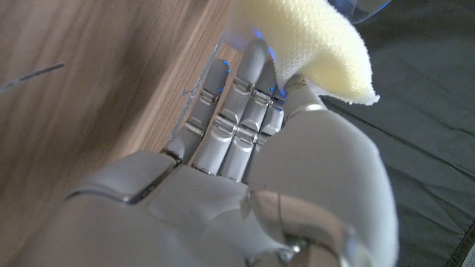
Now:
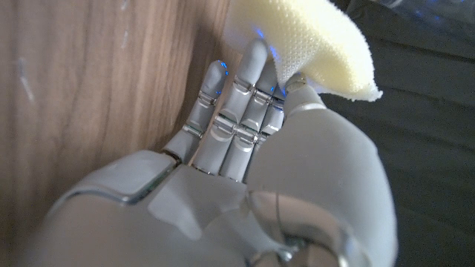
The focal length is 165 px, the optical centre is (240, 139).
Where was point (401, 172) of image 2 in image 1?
hidden
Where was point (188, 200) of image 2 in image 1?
moved
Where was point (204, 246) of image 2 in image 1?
moved
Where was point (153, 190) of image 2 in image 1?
on the gripper
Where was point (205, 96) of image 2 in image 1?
moved
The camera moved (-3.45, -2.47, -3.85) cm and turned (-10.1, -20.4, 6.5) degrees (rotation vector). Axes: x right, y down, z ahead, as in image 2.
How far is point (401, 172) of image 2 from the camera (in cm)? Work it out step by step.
In image 1: hidden, so can't triangulate
Depth by eye ≈ 47.2 cm
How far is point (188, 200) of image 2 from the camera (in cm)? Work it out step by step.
In image 1: it moved, so can't triangulate
Depth by eye ≈ 6.2 cm
